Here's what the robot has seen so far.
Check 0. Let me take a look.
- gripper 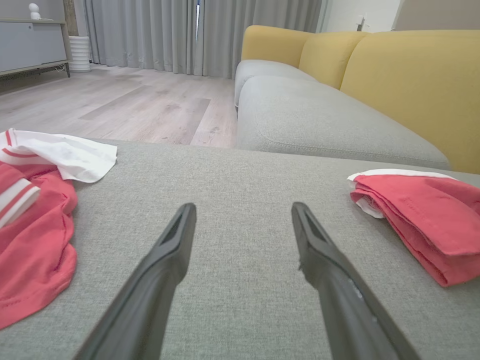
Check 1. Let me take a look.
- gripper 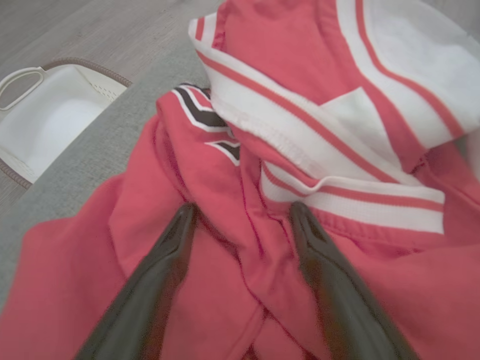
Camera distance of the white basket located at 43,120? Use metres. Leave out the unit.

0.48

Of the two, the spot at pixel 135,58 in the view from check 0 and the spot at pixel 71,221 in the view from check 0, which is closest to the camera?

spot at pixel 71,221 in the view from check 0

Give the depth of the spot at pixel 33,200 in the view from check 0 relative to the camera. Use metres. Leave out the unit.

0.19

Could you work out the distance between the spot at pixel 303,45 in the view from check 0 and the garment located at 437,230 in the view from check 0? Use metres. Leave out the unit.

2.74

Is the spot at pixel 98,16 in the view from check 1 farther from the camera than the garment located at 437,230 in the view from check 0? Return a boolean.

True

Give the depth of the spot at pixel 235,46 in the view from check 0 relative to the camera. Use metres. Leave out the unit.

3.33

